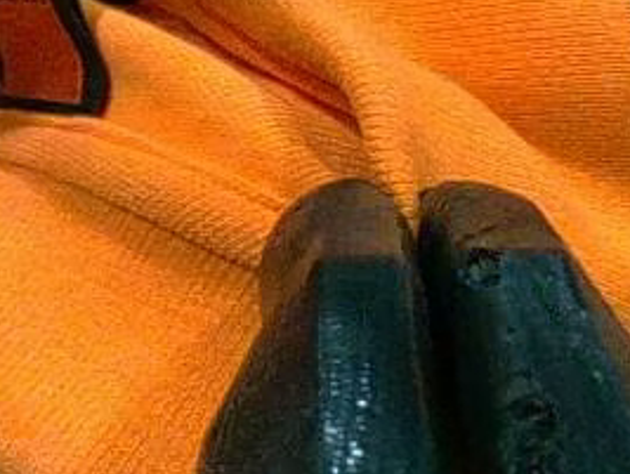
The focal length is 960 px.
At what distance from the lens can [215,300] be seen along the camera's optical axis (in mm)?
115

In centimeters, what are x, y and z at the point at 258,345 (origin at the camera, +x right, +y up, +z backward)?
(-0.4, -0.8, -7.6)

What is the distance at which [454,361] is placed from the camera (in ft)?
0.233

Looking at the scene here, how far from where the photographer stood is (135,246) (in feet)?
0.395

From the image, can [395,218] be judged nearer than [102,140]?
Yes

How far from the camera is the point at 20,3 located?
13.3cm

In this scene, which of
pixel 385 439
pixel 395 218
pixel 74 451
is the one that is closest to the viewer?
pixel 385 439

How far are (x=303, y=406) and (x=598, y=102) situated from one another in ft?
0.215

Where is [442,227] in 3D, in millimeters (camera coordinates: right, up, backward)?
(11, 1, -85)

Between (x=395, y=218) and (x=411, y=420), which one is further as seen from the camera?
(x=395, y=218)

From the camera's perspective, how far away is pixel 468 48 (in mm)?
117

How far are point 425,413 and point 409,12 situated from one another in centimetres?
6.9

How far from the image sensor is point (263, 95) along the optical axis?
0.119 meters

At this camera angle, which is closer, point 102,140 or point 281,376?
point 281,376

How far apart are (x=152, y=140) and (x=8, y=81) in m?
0.029

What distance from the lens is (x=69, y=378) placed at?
113mm

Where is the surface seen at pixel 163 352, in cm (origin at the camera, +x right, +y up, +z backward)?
(-1.8, -1.3, -11.4)

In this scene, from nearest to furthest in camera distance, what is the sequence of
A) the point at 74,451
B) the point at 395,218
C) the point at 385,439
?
1. the point at 385,439
2. the point at 395,218
3. the point at 74,451

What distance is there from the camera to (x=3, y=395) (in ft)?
0.371

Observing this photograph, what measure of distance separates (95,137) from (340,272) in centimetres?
6.4

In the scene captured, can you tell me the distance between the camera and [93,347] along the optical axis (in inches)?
4.52
